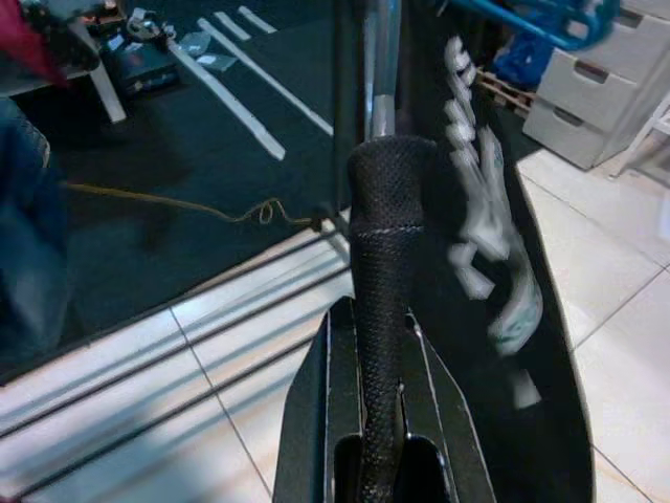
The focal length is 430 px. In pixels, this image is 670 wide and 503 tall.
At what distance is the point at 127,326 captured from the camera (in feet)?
3.31

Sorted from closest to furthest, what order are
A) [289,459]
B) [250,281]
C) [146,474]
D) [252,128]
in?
[289,459] < [146,474] < [250,281] < [252,128]

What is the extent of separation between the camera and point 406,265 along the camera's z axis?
7.4 centimetres

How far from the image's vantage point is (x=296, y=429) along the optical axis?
0.07 metres

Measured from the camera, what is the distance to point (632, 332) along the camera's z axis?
3.286 ft

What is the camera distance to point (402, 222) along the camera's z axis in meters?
0.07

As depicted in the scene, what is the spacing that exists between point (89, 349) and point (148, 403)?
21.7cm

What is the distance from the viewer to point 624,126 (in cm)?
116.6

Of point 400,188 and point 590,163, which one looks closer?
point 400,188

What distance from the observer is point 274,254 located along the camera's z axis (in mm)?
1122

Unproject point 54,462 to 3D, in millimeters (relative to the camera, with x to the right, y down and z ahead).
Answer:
(-555, 415, 830)

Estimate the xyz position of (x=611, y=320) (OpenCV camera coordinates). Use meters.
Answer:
(0.661, 0.166, 1.019)

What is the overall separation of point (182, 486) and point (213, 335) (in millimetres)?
311

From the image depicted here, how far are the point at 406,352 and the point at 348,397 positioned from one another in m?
0.02

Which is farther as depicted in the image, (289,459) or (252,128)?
(252,128)

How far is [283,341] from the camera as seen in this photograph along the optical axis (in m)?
0.97

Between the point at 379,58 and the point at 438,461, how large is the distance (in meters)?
0.08

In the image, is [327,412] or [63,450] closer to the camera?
[327,412]

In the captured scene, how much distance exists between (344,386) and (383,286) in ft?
0.06

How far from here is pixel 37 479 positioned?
81.1 centimetres

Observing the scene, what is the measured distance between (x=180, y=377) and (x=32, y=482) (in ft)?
1.02

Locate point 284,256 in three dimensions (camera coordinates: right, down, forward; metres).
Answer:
(-0.141, 0.013, 1.115)

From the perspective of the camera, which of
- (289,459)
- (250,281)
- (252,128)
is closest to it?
(289,459)
